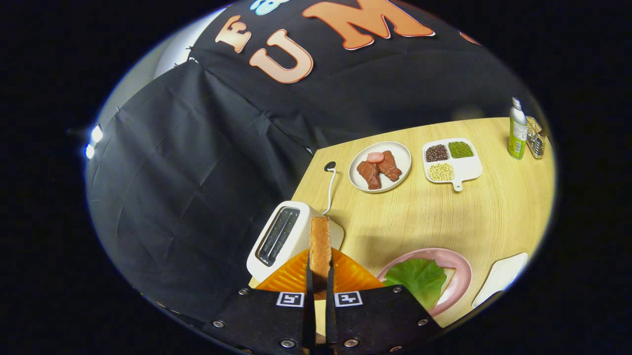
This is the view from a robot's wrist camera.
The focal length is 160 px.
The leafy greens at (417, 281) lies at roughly 19.4 cm from the camera.
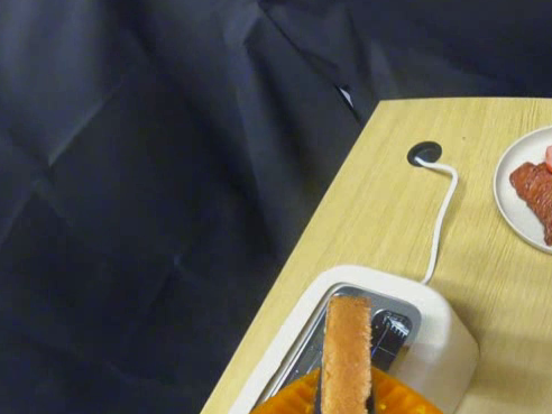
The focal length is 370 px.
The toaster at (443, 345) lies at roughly 18.9 cm from the camera.
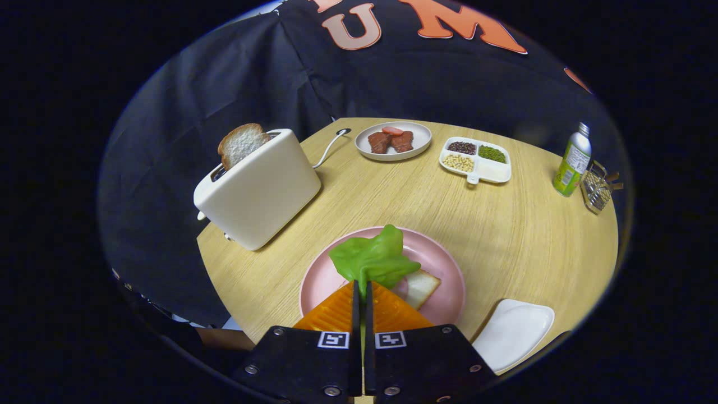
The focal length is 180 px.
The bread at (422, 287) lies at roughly 18.5 cm from the camera.
